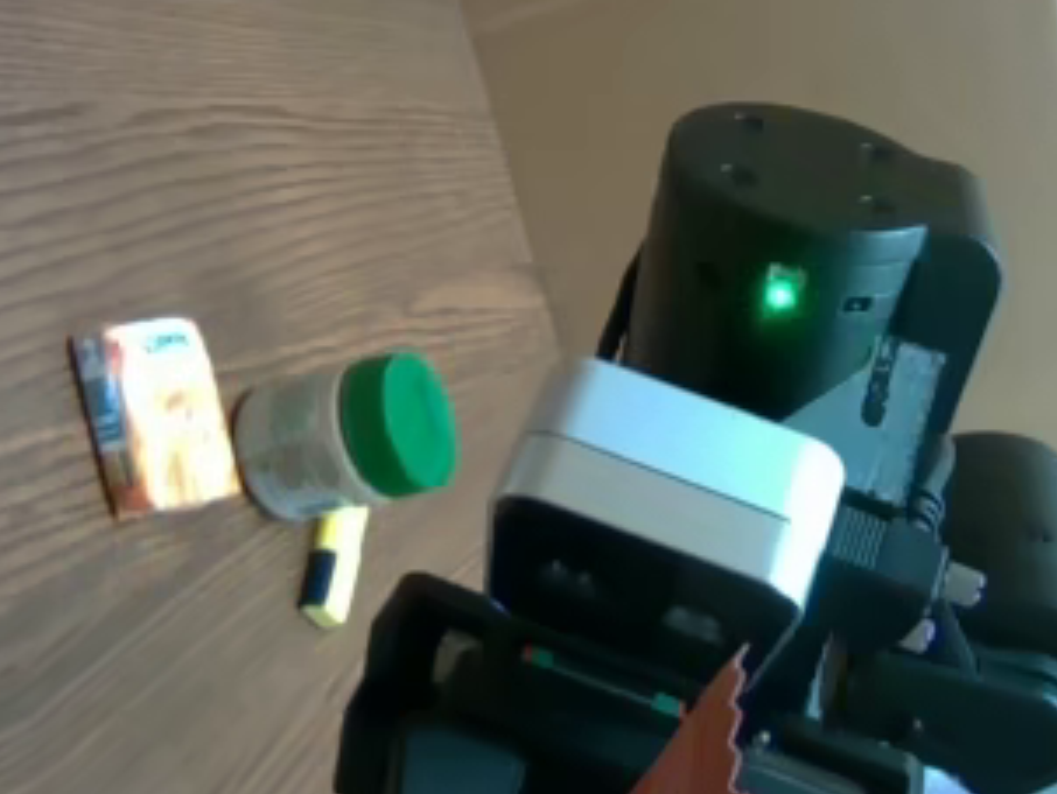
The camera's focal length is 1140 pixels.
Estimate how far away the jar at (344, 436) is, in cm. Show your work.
Actual span ≈ 6.1 cm
Opposite edges: (329, 372), (361, 505)
Span in pixels = sqrt((361 - 329)^2 + (505 - 372)^2) = 137 px
Depth = focal length * actual span / span in pixels = 1140 * 6.1 / 137 = 50.8 cm
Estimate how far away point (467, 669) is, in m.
0.19
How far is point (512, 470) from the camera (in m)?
0.15
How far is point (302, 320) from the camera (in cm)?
60.0
